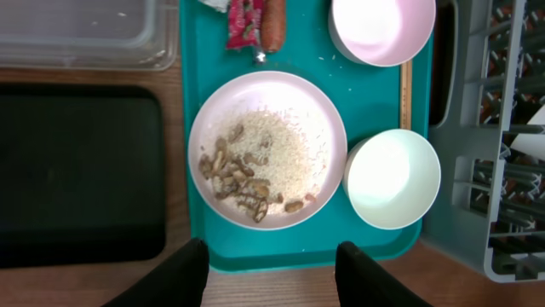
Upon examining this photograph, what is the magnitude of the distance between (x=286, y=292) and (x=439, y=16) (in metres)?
0.410

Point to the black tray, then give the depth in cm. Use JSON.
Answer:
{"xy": [77, 170], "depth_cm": 31.5}

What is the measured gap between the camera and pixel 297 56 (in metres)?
0.334

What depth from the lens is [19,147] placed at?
303mm

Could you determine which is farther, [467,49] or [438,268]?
[438,268]

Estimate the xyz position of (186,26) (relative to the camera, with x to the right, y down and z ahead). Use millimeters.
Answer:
(-96, -140, 303)

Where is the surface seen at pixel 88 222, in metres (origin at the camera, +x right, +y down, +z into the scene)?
(-0.219, 0.080, 0.324)

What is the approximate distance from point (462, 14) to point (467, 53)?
4.6cm

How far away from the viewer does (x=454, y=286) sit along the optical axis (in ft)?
1.353

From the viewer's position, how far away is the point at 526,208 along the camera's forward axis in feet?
1.148

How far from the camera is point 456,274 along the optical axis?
0.410 metres

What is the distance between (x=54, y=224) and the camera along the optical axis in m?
0.319

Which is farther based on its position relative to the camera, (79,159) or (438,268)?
(438,268)

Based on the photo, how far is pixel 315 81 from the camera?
341 mm

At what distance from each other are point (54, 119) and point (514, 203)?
0.586 metres

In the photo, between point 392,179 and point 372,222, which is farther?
point 392,179

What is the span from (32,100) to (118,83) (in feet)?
0.302

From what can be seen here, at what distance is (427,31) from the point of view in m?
0.308
